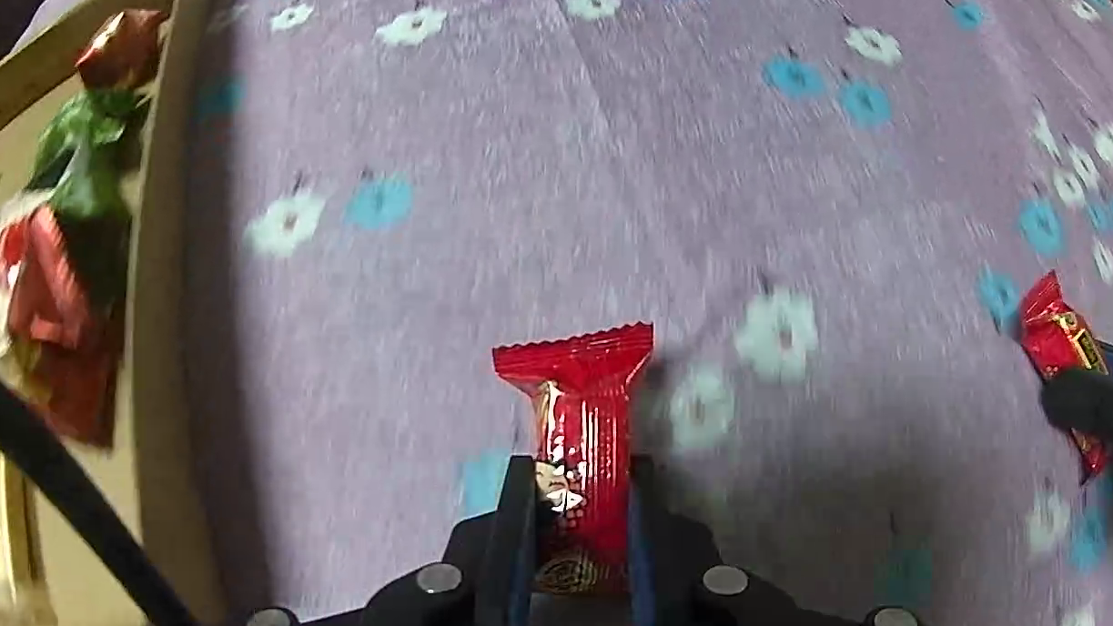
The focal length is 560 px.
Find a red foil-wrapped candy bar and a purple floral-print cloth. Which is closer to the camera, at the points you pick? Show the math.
Red foil-wrapped candy bar: pixel (574, 380), depth ≈ 11.6 cm
Purple floral-print cloth: pixel (503, 93), depth ≈ 17.0 cm
Compare the depths: 11.6 < 17.0
Answer: red foil-wrapped candy bar
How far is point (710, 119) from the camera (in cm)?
16.7
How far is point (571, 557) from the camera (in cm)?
10.8
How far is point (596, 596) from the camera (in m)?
0.115
